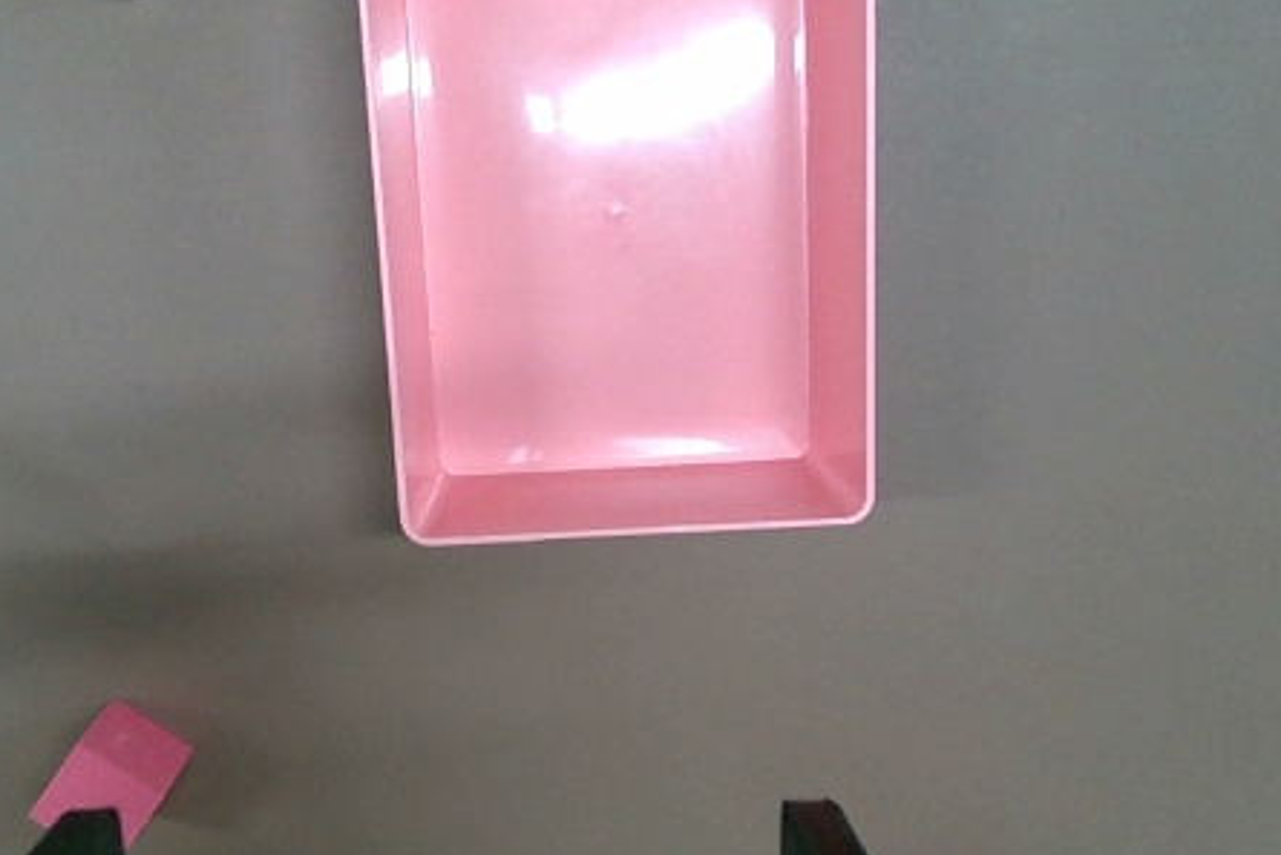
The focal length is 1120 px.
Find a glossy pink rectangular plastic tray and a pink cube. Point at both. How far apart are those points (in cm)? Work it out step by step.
Glossy pink rectangular plastic tray: pixel (620, 56), depth ≈ 61.6 cm
Pink cube: pixel (128, 761), depth ≈ 66.5 cm
Gap across the image ≈ 50.0 cm
Depth gap = 66.5 − 61.6 = 4.9 cm
Distance = √(gap across the image² + depth gap²) = √(50.0² + 4.9²) = 50.2 cm
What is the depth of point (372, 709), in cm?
70.3
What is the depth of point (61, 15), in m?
0.62
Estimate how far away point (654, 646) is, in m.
0.69
